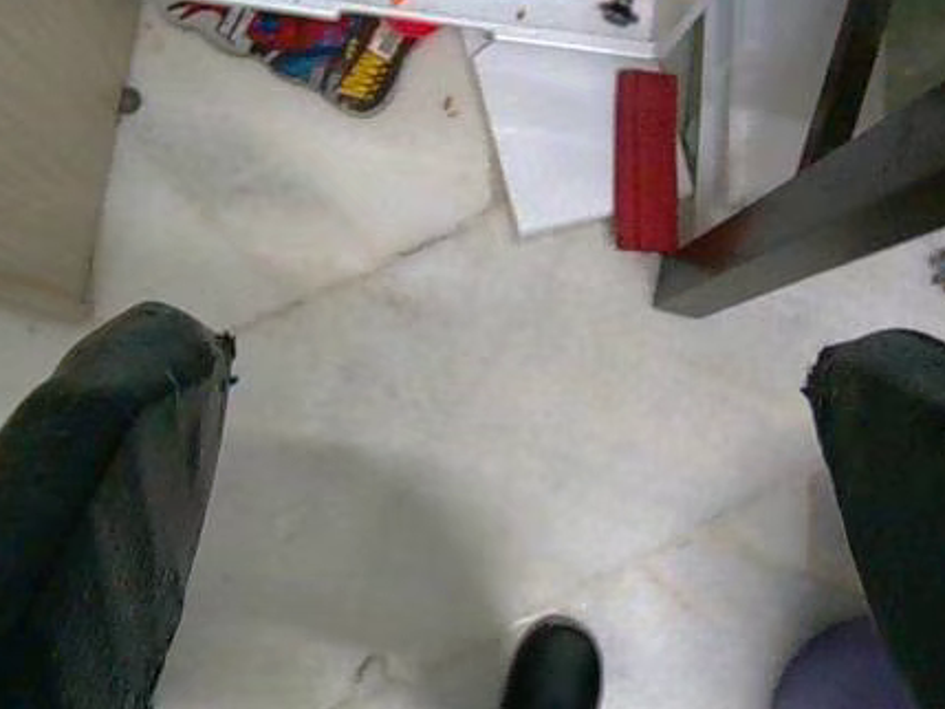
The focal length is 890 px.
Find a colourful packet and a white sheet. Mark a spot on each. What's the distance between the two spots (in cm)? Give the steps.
Colourful packet: at (322, 45), depth ≈ 67.4 cm
White sheet: at (549, 146), depth ≈ 66.9 cm
Gap in the image plane ≈ 18.9 cm
Depth gap = 67.4 − 66.9 = 0.5 cm
Distance = √(gap in the image plane² + depth gap²) = √(18.9² + 0.5²) = 18.9 cm
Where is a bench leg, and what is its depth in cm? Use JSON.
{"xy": [891, 146], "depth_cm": 38.7}
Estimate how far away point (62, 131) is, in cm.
56.6
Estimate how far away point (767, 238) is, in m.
0.50
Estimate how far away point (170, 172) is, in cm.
67.0
